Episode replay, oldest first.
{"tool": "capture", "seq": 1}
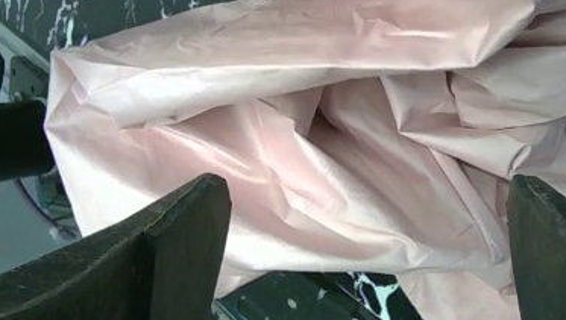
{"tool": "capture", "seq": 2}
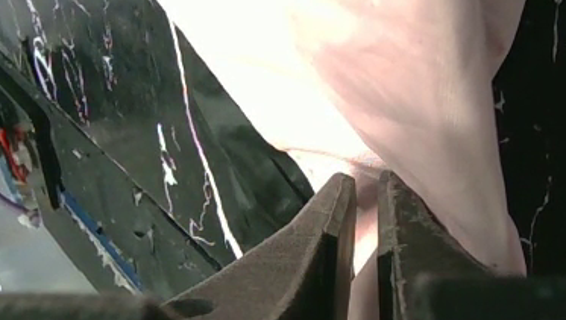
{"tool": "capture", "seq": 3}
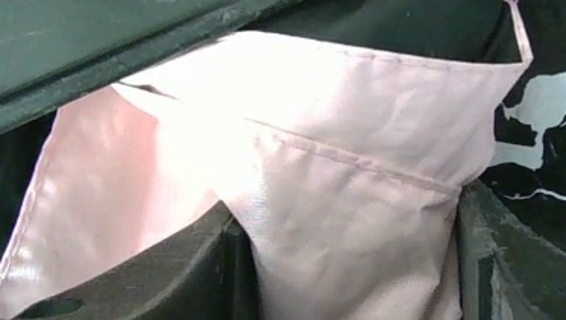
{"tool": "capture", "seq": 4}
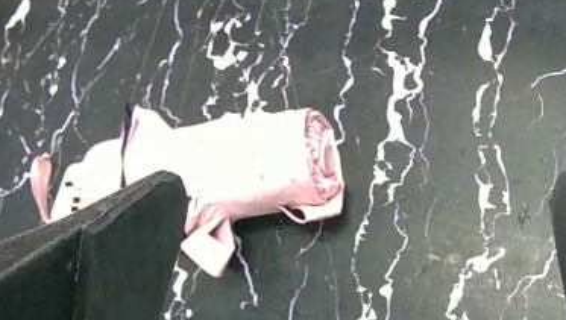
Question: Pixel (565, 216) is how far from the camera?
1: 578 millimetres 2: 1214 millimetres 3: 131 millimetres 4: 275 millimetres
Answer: 3: 131 millimetres

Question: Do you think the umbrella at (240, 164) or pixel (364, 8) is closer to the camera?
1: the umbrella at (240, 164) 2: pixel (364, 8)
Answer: 1: the umbrella at (240, 164)

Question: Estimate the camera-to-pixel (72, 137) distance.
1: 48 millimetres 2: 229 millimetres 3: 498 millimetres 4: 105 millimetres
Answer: 3: 498 millimetres

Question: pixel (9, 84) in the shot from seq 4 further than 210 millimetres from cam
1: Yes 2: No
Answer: 1: Yes

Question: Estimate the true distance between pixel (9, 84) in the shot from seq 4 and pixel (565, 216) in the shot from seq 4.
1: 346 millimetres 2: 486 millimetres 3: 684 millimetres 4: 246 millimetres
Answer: 2: 486 millimetres

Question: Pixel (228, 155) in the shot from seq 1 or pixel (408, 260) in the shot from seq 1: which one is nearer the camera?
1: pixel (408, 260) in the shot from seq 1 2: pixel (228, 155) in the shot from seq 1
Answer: 1: pixel (408, 260) in the shot from seq 1

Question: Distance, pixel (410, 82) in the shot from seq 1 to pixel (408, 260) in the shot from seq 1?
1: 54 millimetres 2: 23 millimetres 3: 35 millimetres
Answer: 1: 54 millimetres

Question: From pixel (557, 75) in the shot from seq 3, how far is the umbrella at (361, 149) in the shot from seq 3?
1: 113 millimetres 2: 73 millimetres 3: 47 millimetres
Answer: 3: 47 millimetres

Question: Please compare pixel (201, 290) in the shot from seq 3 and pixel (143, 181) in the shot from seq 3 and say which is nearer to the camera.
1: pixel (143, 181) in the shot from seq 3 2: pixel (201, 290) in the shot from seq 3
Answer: 2: pixel (201, 290) in the shot from seq 3

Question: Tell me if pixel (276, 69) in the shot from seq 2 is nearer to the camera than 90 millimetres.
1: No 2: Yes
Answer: 1: No

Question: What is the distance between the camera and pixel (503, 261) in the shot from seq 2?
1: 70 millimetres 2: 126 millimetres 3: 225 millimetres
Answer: 2: 126 millimetres

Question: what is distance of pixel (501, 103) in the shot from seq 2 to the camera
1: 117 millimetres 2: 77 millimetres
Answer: 1: 117 millimetres

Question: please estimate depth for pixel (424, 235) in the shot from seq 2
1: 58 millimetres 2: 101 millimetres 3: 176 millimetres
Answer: 2: 101 millimetres

